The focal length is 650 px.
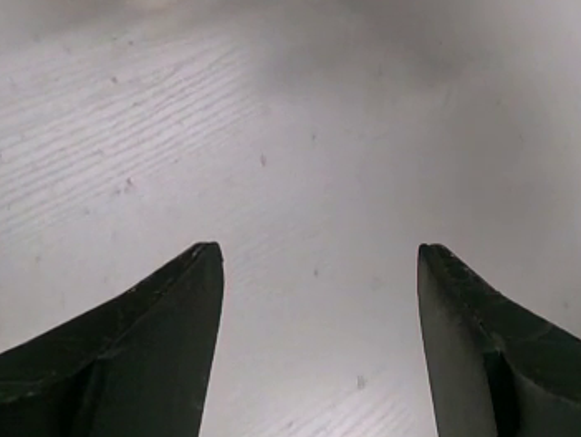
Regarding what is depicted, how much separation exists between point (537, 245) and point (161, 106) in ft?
0.784

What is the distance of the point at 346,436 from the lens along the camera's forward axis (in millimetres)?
327

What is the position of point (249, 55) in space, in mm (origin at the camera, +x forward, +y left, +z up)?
(345, 22, 87)

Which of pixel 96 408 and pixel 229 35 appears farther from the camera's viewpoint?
pixel 229 35

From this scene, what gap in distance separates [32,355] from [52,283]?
21.4cm

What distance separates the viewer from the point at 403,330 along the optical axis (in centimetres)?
34.9

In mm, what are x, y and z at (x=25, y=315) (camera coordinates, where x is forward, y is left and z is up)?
(285, 112, -41)

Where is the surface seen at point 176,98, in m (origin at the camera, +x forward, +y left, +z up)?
(0.326, 0.057, 0.060)

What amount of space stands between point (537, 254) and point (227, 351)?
202 mm

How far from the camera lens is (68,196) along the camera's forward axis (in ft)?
0.984

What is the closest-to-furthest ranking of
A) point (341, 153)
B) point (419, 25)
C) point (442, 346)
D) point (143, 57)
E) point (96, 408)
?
point (96, 408) < point (442, 346) < point (143, 57) < point (341, 153) < point (419, 25)

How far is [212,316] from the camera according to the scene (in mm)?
147

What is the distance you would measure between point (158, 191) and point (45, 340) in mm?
224

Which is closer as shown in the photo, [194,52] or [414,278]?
[194,52]

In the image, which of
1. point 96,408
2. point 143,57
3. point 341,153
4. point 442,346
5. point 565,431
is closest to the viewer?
point 565,431

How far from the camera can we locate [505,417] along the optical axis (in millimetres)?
71

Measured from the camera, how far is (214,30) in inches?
13.41

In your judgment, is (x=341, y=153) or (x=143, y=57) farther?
(x=341, y=153)

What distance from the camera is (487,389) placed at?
7.8cm

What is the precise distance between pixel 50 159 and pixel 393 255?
18.0cm

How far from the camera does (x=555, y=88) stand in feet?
1.390

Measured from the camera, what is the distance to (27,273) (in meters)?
0.288

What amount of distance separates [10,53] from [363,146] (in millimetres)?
182
